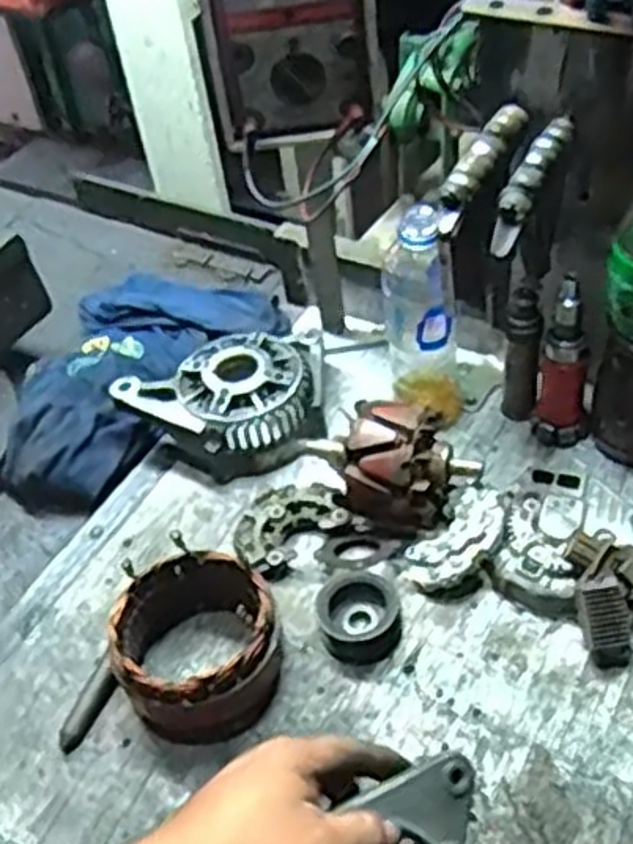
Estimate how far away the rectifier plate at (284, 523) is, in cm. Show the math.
Edges: (241, 560), (335, 488)
Physical size ≈ 9.5 cm
Size in the image = sqrt((335 - 241)^2 + (560 - 488)^2) = 118 px
Focal length ≈ 980 px
Depth = focal length * physical size / size in the image = 980 * 9.5 / 118 = 78.9 cm
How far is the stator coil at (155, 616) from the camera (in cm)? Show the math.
Edges: (178, 532), (178, 743)
Physical size ≈ 14.7 cm
Size in the image = 743 - 532 = 211 px
Depth = focal length * physical size / size in the image = 980 * 14.7 / 211 = 68.3 cm
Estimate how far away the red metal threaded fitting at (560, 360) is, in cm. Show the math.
Edges: (565, 274), (559, 447)
Physical size ≈ 14.1 cm
Size in the image = sqrt((565 - 559)^2 + (447 - 274)^2) = 173 px
Depth = focal length * physical size / size in the image = 980 * 14.1 / 173 = 79.9 cm
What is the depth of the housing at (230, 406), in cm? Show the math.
Edges: (138, 414), (322, 338)
Physical size ≈ 17.4 cm
Size in the image = sqrt((322 - 138)^2 + (414 - 338)^2) = 199 px
Depth = focal length * physical size / size in the image = 980 * 17.4 / 199 = 85.7 cm
